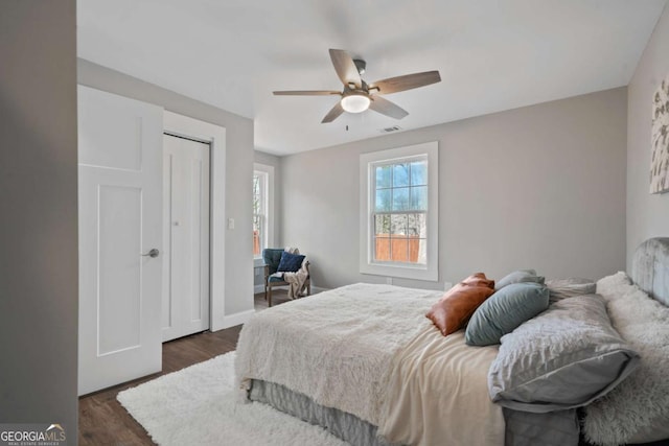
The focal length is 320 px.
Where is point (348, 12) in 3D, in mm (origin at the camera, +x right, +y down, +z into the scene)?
(85, -1273, 1938)

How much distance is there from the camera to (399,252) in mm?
4555

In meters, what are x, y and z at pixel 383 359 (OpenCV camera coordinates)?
(0.23, 0.65, 1.54)

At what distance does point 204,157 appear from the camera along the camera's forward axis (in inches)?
138

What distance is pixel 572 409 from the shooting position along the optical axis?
3.68 feet

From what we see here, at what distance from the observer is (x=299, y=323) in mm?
1951

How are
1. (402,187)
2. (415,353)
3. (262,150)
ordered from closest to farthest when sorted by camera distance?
(415,353) → (402,187) → (262,150)

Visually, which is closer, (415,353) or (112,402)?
(415,353)

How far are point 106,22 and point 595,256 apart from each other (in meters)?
4.45

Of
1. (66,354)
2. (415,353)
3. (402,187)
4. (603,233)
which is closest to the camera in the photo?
(66,354)

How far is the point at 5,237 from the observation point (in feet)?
1.90

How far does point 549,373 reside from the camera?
44.0 inches

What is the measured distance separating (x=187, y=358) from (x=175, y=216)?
53.9 inches

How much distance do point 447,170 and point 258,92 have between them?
2.42 metres

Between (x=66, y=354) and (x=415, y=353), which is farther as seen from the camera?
(x=415, y=353)

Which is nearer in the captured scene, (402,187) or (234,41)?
(234,41)

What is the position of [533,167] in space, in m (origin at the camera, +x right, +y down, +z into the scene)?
(2.13, -0.59, 3.44)

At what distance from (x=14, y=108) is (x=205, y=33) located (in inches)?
75.9

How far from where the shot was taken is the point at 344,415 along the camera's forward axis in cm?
169

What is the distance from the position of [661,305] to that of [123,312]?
3.22m

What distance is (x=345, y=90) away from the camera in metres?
2.40

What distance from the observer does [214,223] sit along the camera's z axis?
3498 millimetres

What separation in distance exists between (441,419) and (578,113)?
3.34 metres
